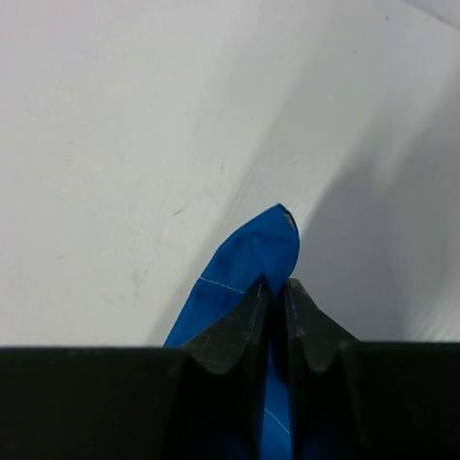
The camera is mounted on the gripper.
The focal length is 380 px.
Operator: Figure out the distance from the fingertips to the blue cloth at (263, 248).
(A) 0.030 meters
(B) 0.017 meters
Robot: (B) 0.017 meters
